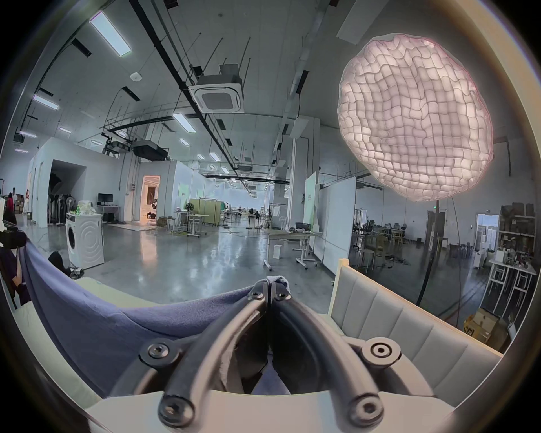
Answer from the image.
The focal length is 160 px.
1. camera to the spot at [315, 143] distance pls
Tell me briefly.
The distance from the camera to the spot at [315, 143] is 5.79 m.
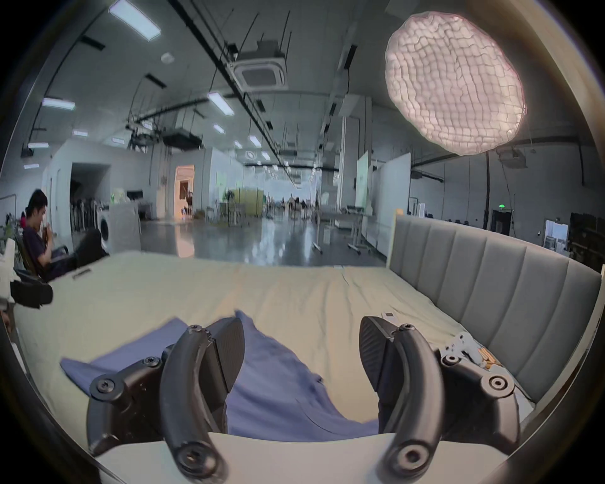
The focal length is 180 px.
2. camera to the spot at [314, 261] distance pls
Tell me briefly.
The distance from the camera to the spot at [314, 261] is 2.73 m.
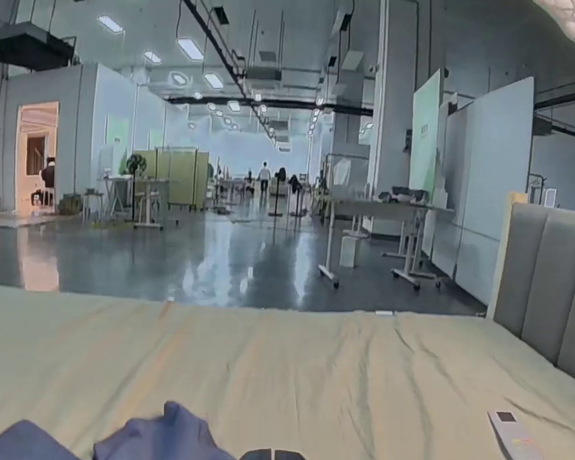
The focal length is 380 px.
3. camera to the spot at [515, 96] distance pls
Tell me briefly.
The distance from the camera to the spot at [515, 96] is 2.47 m.
